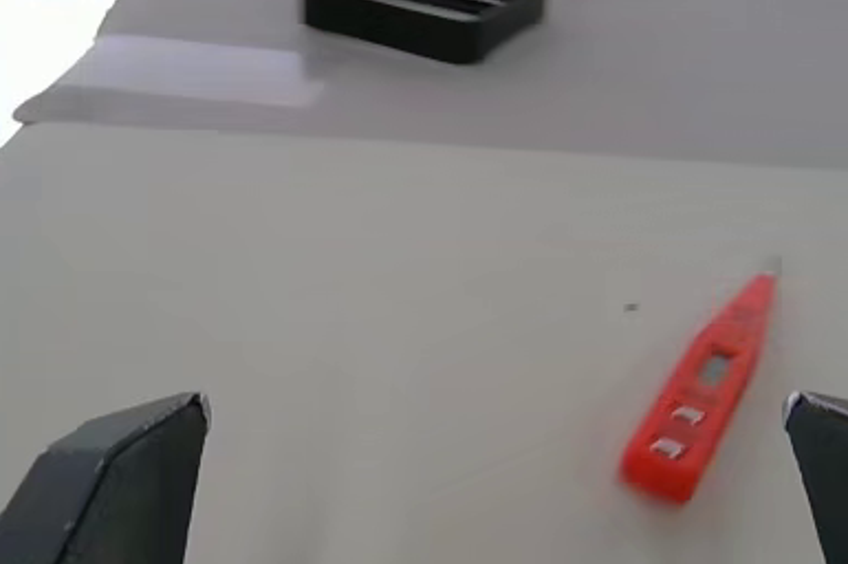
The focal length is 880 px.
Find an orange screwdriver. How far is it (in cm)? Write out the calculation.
Location: (699, 393)
Endpoints: (676, 366), (739, 402)
Size in pixels = sqrt((739 - 676)^2 + (402 - 366)^2) = 73 px
True size: about 1.6 cm
Distance = focal length * true size / size in pixels = 880 * 1.6 / 73 = 19.3 cm
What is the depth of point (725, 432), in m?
0.20
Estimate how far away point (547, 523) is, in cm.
17.6
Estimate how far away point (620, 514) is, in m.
0.18
